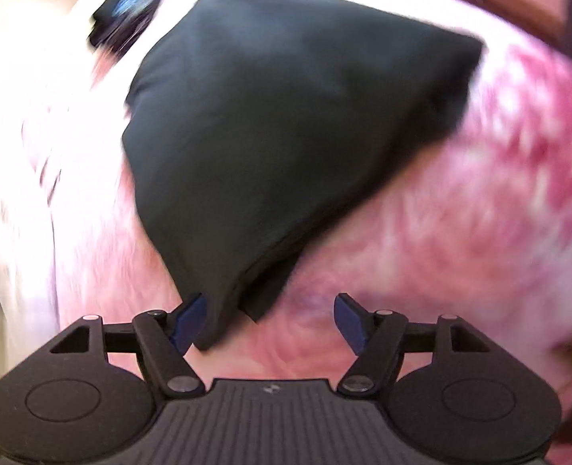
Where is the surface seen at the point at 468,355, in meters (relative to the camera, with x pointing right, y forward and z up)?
(0.051, 0.065, -0.034)

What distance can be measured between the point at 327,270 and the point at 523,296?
0.125 m

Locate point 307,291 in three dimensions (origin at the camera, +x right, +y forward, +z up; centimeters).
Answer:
(1.4, 19.7, -4.0)

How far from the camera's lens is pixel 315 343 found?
186 mm

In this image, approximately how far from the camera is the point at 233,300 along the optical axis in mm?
227

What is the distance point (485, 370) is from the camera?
0.189 ft

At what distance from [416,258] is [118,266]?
0.382 meters

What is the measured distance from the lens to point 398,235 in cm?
16.8

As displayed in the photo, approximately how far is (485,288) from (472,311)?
1.4cm

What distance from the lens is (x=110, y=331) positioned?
8.5 centimetres

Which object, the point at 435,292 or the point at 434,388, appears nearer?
the point at 434,388

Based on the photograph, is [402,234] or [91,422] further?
[402,234]

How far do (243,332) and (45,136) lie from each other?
3.675 ft

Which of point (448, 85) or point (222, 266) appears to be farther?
point (222, 266)

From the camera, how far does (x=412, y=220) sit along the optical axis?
164 mm

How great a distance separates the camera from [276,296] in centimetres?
20.9

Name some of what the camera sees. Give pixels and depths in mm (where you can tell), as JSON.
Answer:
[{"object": "blue sheen", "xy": [122, 8], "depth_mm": 568}, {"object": "pink floral bedspread", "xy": [456, 219], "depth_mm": 148}, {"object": "black garment", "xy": [277, 131]}]

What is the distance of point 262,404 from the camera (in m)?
0.055
